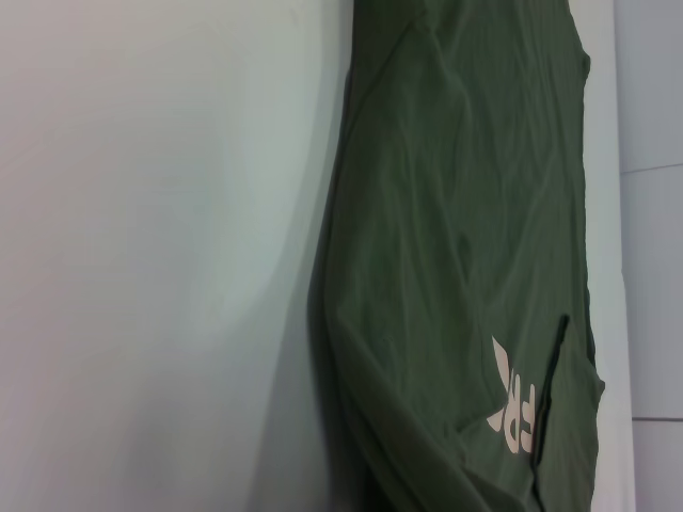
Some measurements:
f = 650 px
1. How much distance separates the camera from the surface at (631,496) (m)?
I'd estimate 0.80 m.
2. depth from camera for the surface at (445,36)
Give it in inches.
The depth is 14 in.
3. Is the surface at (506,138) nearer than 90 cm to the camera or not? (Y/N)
Y
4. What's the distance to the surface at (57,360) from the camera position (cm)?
13 cm, roughly.
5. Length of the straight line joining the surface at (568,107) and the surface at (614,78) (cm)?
The distance is about 48 cm.
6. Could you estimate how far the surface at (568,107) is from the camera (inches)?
26 in.
